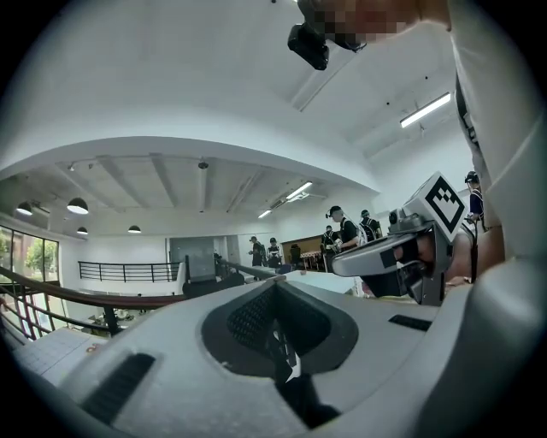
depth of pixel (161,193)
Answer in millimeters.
4042 millimeters
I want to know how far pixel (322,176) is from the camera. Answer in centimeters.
189.4 centimeters
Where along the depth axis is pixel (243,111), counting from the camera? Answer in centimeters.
127.3 centimeters
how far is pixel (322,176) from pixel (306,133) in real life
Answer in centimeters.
74.3 centimeters
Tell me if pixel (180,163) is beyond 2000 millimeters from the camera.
yes
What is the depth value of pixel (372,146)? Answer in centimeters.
288.7 centimeters
